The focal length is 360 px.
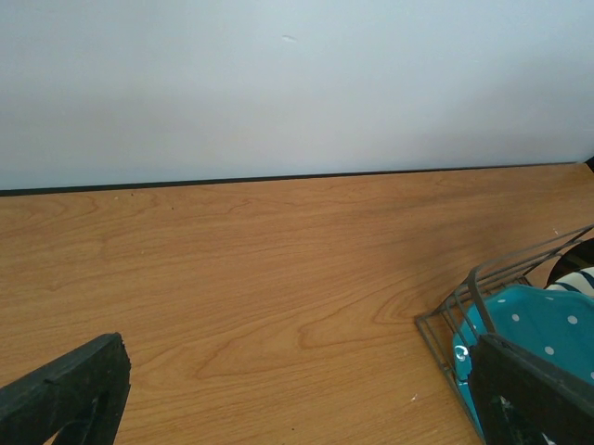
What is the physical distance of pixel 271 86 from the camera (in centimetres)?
34.5

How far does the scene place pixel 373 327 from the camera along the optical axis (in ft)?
1.332

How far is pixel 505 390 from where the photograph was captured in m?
0.078

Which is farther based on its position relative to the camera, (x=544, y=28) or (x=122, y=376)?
(x=544, y=28)

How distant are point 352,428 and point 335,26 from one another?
368 mm

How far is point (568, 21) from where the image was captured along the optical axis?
37.2 cm

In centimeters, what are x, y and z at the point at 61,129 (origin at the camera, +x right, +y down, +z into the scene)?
(-20.9, -8.5, 32.3)

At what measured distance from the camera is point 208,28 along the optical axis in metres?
0.277

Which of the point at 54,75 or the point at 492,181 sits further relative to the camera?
the point at 492,181

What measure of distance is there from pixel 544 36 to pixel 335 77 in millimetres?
234

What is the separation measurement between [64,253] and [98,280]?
0.044 metres

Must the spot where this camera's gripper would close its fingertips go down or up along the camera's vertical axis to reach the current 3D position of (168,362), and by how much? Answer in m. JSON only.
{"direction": "down", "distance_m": 0.092}

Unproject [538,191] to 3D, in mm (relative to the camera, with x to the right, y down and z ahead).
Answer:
(423, -56, 621)

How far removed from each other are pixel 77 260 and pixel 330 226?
280mm

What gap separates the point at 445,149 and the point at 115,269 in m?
0.464

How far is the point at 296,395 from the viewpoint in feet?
1.141

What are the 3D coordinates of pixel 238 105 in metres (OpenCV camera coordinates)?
(-0.054, -0.116, 0.355)

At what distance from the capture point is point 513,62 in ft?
1.330

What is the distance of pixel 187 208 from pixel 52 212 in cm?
13.3

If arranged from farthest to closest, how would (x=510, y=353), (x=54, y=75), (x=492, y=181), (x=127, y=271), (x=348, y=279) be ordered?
(x=492, y=181) > (x=348, y=279) > (x=127, y=271) > (x=54, y=75) > (x=510, y=353)

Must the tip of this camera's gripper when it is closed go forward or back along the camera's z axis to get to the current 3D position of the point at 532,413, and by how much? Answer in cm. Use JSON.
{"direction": "back", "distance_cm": 2.5}

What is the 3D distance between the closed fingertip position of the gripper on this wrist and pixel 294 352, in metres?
0.289

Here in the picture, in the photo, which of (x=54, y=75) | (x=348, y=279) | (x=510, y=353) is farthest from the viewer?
(x=348, y=279)

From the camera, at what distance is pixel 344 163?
49.5 cm

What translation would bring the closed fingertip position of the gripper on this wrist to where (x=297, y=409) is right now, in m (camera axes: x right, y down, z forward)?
(0.002, 0.141, 0.247)

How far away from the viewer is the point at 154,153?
0.381m

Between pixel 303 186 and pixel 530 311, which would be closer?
pixel 530 311
